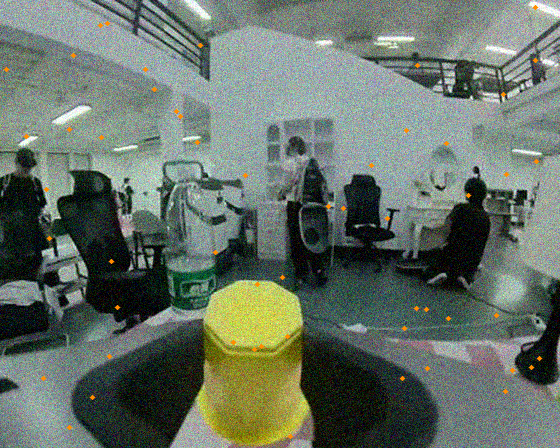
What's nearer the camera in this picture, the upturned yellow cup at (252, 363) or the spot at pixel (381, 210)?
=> the upturned yellow cup at (252, 363)
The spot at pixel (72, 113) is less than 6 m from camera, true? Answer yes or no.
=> yes
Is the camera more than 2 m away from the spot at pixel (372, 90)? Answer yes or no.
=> yes
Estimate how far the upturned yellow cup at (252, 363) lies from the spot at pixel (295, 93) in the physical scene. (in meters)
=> 3.49 m
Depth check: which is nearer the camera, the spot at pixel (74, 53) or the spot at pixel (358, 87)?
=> the spot at pixel (74, 53)
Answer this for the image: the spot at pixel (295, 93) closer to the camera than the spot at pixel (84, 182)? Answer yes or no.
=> no
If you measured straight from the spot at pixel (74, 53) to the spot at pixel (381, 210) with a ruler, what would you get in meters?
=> 3.99 m
